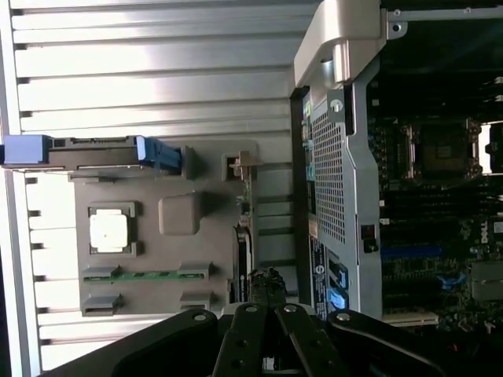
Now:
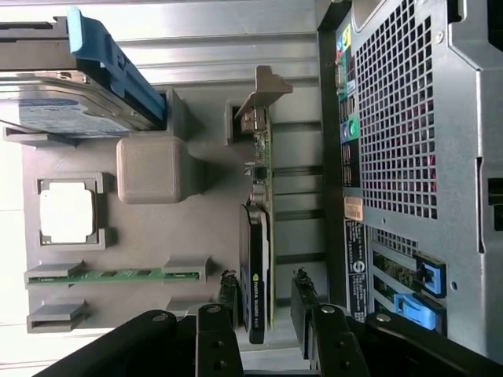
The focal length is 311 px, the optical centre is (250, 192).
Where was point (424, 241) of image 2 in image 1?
[341, 256]
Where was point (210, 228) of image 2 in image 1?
[211, 241]
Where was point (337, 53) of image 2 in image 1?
[303, 116]
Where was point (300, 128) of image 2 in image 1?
[278, 167]
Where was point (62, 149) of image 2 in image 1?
[104, 184]
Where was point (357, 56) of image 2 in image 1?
[313, 125]
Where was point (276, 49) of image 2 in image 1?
[260, 109]
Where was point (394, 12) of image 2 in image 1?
[327, 111]
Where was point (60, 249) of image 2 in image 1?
[104, 257]
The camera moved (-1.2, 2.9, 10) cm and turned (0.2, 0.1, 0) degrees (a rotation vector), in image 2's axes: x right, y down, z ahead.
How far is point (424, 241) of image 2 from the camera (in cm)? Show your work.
Same point in image 1: (341, 256)
Lens distortion: small
With the camera's turn undone = (341, 256) rotated by (-0.2, -0.1, 0) degrees = (340, 257)
Parallax in x = 340 - 424 = -84 px
Pixels from centre = 340 - 250 = 90 px
Depth = (focal length · move right - pixels from centre · move ahead) / parallax = (311 · (-1.2) - 90 · 10) / (-84) = (-373.2 - 900) / (-84) = -1273.2 / (-84) = 15.2 cm
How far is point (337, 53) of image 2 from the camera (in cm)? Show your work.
Same point in image 1: (303, 116)
Lens distortion: small
With the camera's turn undone = (303, 116) rotated by (-0.2, -0.1, 0) degrees = (302, 117)
Parallax in y = 117 - 53 = 64 px
Pixels from centre = 117 - 192 = -75 px
Depth = (focal length · move down - pixels from centre · move ahead) / parallax = (311 · 2.9 - (-75) · 10) / 64 = (901.9 - (-750)) / 64 = 1651.9 / 64 = 25.8 cm
